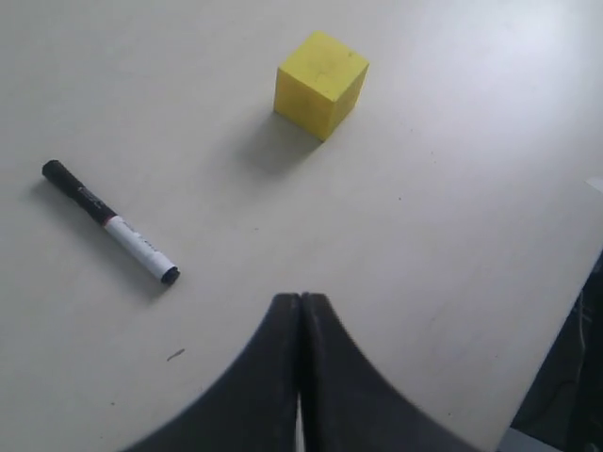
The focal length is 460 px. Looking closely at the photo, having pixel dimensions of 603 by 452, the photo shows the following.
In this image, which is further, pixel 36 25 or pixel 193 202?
pixel 36 25

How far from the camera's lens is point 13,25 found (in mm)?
470

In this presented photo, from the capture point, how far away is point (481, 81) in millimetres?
484

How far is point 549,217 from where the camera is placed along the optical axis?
418mm

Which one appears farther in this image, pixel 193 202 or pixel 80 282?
pixel 193 202

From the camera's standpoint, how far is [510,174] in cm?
43.5

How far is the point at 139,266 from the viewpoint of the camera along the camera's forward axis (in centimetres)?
36.6

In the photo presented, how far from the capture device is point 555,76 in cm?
49.6

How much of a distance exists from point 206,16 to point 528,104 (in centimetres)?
34.5

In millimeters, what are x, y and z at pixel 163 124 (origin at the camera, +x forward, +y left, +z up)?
(428, 125, 74)

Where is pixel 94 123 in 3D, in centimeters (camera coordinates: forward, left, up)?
(42.3, 18.5, 7.4)

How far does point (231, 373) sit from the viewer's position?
79mm

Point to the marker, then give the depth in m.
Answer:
[109, 223], 0.364 m

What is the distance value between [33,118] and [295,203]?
0.248 metres

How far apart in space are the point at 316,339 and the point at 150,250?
0.292 m

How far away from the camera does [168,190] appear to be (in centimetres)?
39.8

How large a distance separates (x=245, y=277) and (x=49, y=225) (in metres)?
0.163

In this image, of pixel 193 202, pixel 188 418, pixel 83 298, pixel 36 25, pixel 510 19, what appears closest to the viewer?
pixel 188 418
